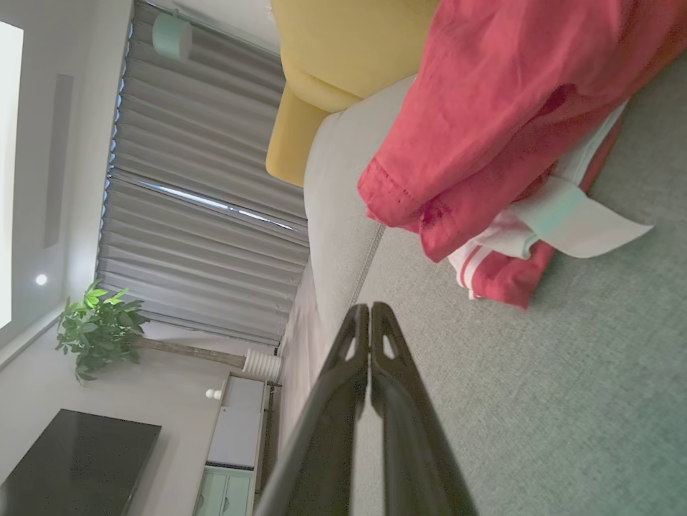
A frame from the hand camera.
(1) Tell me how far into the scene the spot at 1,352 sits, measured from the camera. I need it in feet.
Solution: Around 9.6 ft
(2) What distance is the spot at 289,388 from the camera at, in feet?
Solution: Around 9.2 ft
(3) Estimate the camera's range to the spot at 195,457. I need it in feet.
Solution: Around 8.5 ft
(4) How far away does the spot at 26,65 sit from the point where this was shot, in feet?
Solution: Around 8.3 ft
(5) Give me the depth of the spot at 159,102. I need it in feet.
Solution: Around 11.0 ft
